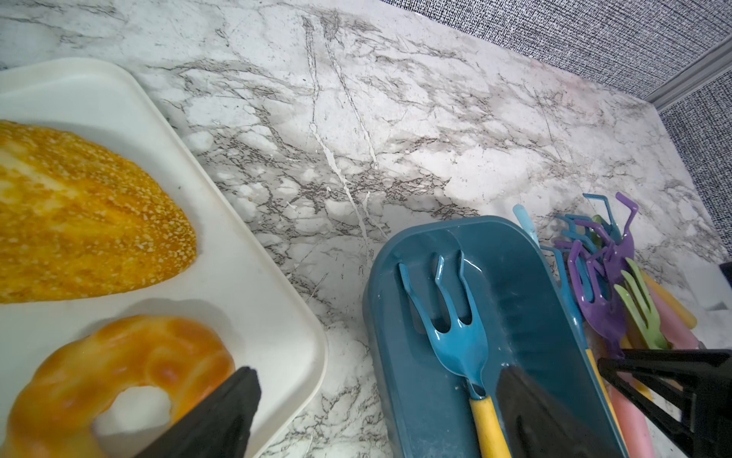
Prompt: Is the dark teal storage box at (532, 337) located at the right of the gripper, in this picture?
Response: yes

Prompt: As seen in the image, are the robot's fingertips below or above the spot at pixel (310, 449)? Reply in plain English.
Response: The robot's fingertips appear above the spot at pixel (310, 449) in the image.

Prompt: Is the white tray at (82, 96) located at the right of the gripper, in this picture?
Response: no

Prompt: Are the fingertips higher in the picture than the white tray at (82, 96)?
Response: No.

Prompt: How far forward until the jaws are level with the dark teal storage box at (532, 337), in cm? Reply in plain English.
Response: Counting only the direction the gripper points, the dark teal storage box at (532, 337) is ahead of the jaw tips by 10.0 centimeters.

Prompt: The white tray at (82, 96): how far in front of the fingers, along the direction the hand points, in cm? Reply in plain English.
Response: The white tray at (82, 96) lies ahead of the gripper tips, along the gripper axis, by 16.2 centimeters.

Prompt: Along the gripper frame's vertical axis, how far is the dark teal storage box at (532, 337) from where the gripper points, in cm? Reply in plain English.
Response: The gripper's vertical error to the dark teal storage box at (532, 337), expressed in its own frame, is 9.1 centimeters down.

